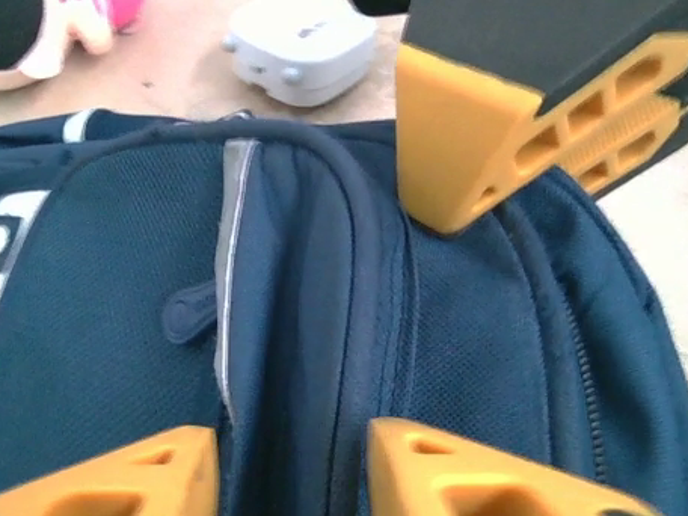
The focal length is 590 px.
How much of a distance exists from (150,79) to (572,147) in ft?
1.303

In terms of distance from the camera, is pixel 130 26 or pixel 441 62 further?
pixel 130 26

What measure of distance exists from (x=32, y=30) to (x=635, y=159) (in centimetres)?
40.1

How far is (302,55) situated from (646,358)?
32.4 centimetres

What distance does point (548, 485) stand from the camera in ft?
0.237

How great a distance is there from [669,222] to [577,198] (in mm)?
269

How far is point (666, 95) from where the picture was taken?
0.134 metres

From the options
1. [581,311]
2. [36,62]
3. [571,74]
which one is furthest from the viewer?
[36,62]

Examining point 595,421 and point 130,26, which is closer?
point 595,421

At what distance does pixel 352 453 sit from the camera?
0.331 ft

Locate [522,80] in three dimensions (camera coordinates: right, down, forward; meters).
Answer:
(0.031, -0.031, 0.105)

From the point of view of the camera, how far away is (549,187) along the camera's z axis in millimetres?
137

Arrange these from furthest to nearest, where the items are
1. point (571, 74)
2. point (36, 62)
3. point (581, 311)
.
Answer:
1. point (36, 62)
2. point (581, 311)
3. point (571, 74)

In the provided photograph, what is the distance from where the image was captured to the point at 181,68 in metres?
0.452

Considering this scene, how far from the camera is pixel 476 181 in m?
0.117

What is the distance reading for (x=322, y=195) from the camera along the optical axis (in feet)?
0.403

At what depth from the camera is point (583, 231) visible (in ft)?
0.441

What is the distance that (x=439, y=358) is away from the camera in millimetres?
120

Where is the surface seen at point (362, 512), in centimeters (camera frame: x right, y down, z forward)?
(0.3, 4.2, 9.9)

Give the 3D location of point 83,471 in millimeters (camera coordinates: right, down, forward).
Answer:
(-33, 27, 73)

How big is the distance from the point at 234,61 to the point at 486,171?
34.2cm

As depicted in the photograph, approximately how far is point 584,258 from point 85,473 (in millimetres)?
107
